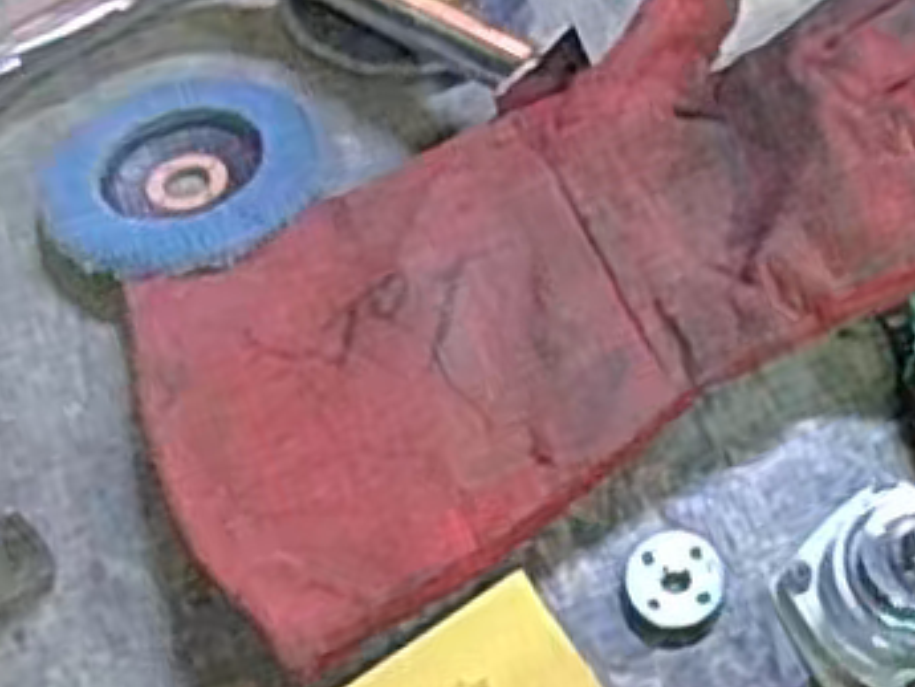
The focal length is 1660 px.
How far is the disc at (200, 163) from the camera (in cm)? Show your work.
Endpoints: (38, 204), (326, 153)
True span ≈ 10.1 cm
Apparent span = √((326 - 38)² + (204 - 153)²) = 292 px
Distance from the camera = focal length × true span / apparent span = 1660 × 10.1 / 292 = 57.4 cm
